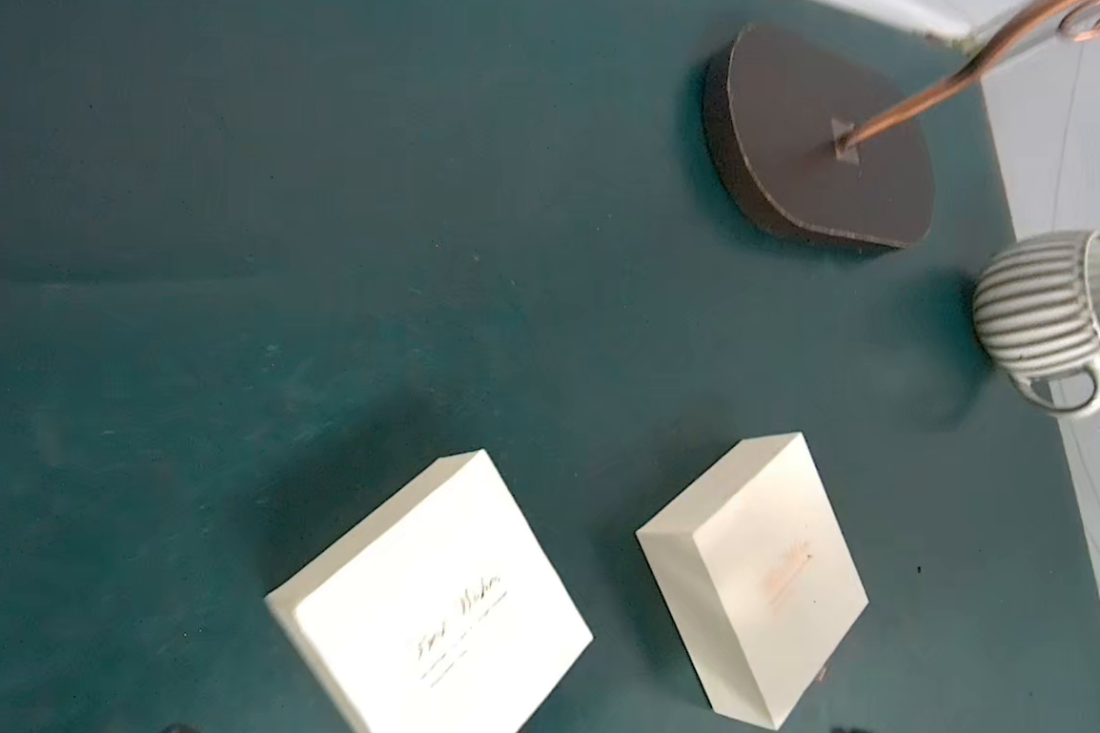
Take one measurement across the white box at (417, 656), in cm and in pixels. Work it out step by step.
Actual span ≈ 8.0 cm
Endpoints: (340, 710), (550, 564)
Span in the image = √((550 − 340)² + (710 − 564)²) = 256 px
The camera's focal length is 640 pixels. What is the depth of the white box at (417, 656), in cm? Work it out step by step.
Depth = focal length × actual span / span in the image = 640 × 8.0 / 256 = 20.0 cm
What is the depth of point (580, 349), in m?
0.292
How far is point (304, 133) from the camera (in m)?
0.238
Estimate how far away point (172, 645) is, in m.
0.194
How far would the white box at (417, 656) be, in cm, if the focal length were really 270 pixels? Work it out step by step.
Depth = focal length × actual span / span in the image = 270 × 8.0 / 256 = 8.4 cm
